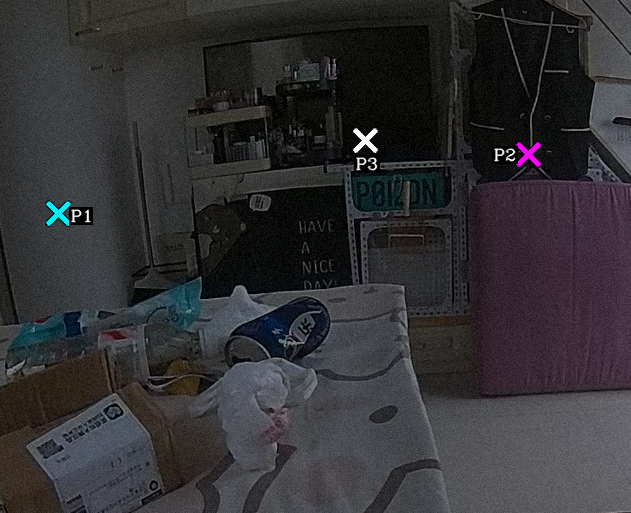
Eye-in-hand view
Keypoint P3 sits 2.62 m from the camera.
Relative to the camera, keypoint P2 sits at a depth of 2.12 m.
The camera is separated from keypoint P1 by 2.42 m.
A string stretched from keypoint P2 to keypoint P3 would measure 0.73 m.
